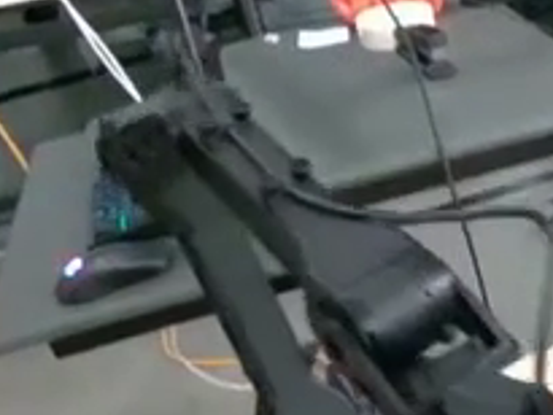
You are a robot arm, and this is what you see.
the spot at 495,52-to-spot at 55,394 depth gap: 133 centimetres
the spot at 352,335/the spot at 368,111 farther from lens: the spot at 368,111
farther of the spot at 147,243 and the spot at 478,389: the spot at 147,243
